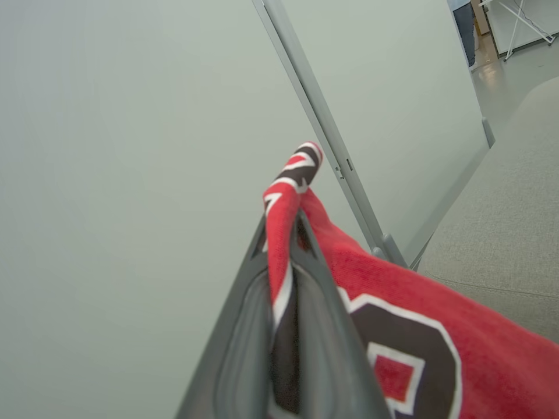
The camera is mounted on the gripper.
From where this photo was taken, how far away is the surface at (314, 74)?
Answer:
About 0.710 metres
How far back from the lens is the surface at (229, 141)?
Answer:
About 0.572 metres
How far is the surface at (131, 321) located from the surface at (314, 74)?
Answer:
About 0.672 metres
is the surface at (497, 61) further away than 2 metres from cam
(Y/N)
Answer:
Y
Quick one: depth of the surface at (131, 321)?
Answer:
About 0.461 metres
